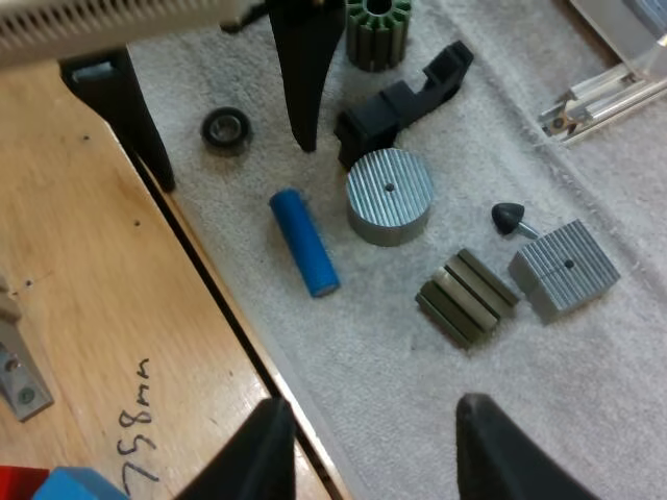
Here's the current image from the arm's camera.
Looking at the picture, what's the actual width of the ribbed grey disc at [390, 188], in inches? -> Something like 1.9 inches.
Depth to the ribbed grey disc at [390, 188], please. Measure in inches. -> Roughly 14.1 inches.
